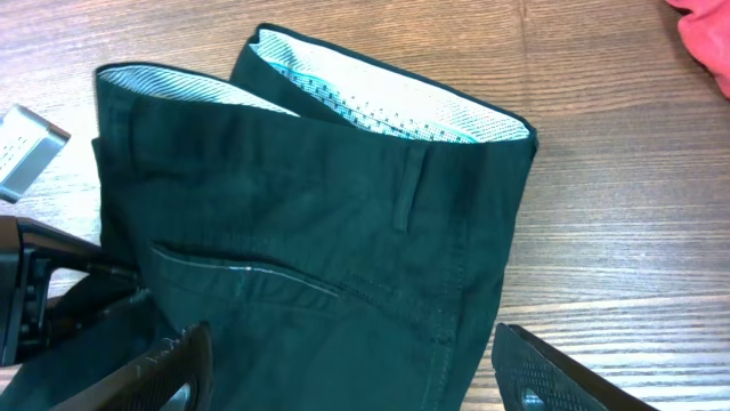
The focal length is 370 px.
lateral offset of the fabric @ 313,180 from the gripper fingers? 0.032 m to the left.
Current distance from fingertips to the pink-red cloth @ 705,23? 0.288 m.
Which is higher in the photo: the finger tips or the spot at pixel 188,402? The finger tips.
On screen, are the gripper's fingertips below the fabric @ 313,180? Yes.
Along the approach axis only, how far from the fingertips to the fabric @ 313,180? 0.153 m.
